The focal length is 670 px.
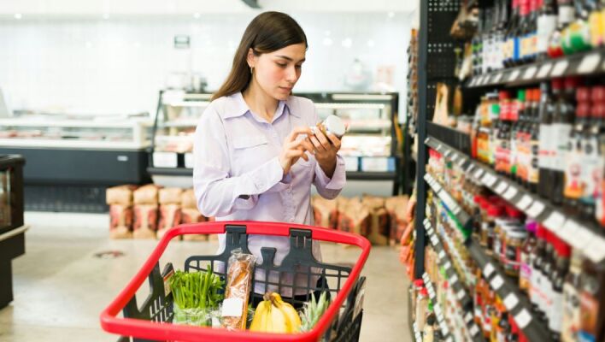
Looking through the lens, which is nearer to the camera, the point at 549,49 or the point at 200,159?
the point at 549,49

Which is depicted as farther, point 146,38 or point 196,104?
point 146,38

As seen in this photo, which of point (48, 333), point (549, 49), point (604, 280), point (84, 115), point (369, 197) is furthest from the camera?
point (84, 115)

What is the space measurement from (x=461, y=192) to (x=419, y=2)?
188cm

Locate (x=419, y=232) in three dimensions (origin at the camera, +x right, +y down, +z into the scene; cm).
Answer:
(71, 37, 405)

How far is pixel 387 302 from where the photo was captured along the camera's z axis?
16.2ft

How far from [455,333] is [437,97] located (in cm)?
148

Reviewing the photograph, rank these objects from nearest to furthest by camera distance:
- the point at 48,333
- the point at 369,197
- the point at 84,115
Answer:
the point at 48,333
the point at 369,197
the point at 84,115

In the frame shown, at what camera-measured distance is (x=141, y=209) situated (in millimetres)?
6891

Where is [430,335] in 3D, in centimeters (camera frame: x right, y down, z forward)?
(66, 85, 343)

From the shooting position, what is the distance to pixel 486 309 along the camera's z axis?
90.0 inches

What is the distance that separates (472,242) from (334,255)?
377 centimetres

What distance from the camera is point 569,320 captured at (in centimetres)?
146

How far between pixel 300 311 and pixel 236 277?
0.75ft

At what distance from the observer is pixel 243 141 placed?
2352mm

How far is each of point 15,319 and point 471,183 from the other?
11.0 ft

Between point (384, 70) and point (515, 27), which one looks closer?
point (515, 27)

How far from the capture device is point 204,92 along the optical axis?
7230 millimetres

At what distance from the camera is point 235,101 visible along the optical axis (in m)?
2.40

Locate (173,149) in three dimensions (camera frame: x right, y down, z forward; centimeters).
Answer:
(-137, -23, 711)

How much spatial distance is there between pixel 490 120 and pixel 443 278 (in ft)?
3.59

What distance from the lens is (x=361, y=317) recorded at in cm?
203

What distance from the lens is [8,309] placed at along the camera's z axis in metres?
4.72
